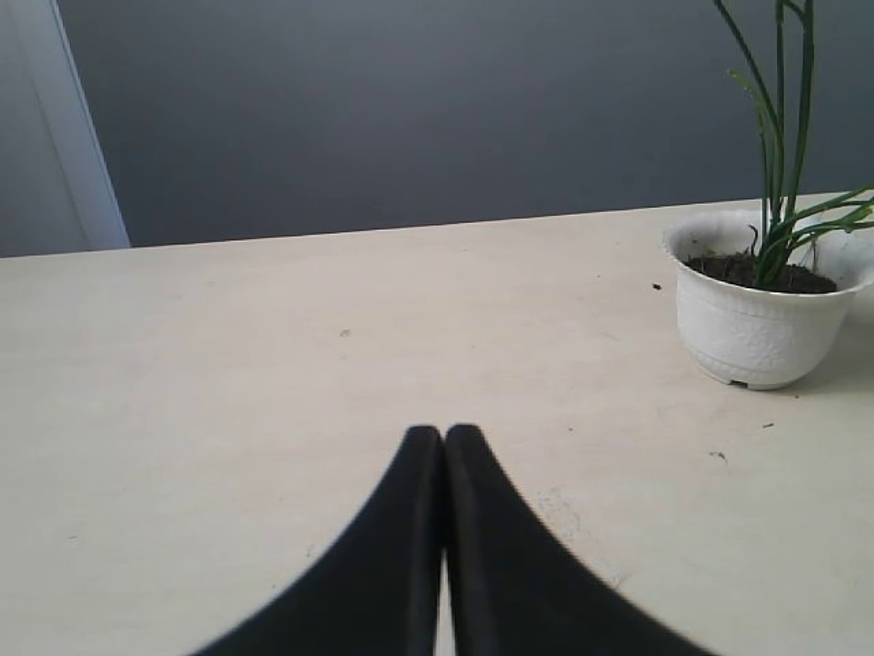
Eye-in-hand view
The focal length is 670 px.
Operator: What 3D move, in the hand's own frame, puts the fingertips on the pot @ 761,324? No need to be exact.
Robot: 20 cm to the right, then 9 cm down, then 29 cm forward
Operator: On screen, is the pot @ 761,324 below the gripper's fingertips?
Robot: no
